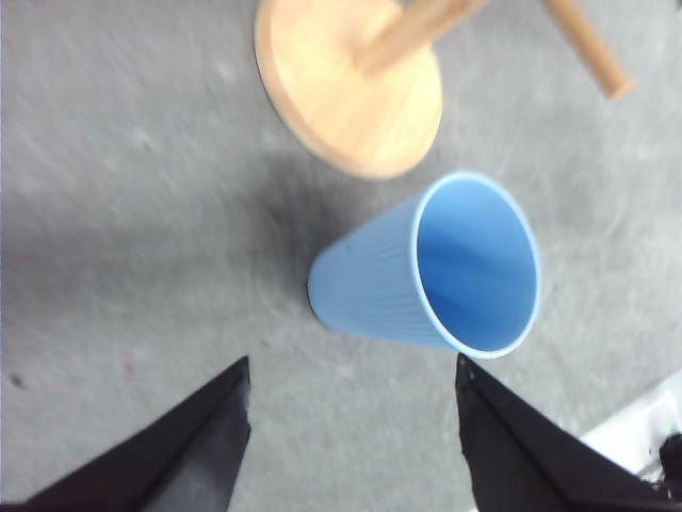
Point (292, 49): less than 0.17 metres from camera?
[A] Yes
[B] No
B
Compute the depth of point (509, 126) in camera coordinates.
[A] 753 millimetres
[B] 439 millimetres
B
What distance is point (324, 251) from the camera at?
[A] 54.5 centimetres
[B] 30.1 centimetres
B
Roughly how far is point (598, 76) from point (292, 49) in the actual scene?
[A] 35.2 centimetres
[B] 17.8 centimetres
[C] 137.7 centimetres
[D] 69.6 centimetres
B
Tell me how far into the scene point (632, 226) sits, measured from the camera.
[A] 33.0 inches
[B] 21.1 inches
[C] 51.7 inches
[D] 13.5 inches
B
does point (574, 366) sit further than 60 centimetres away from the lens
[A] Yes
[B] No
B
